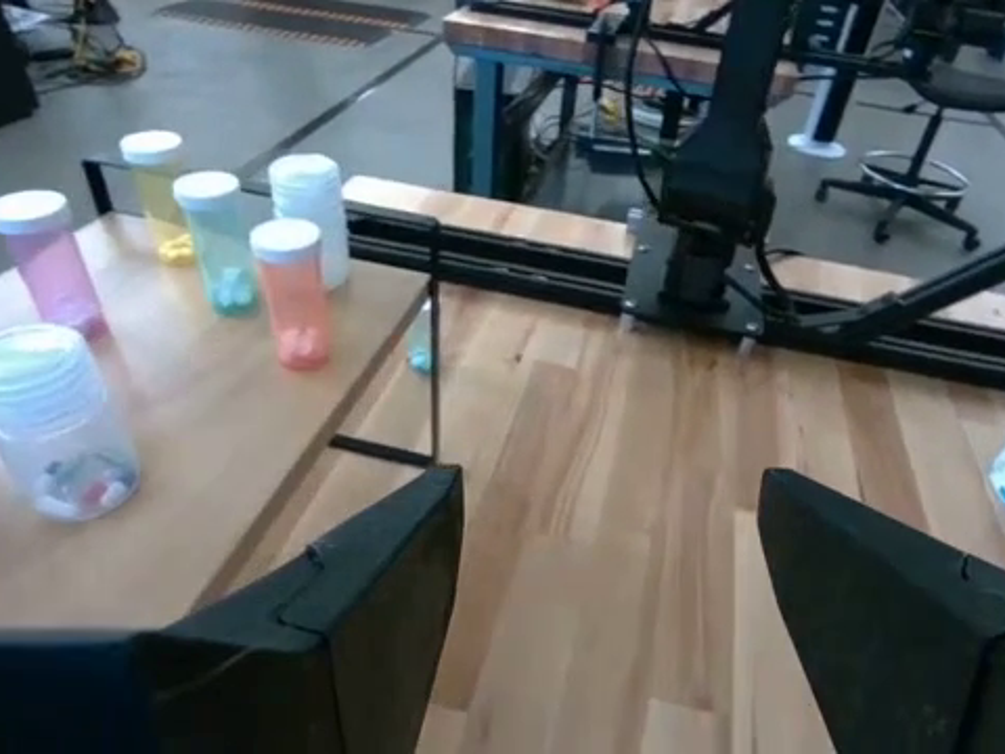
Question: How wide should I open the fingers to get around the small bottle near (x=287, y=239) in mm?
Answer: 22 mm

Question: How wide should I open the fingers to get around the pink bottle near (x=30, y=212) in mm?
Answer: 24 mm

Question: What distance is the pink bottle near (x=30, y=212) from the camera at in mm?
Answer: 266 mm

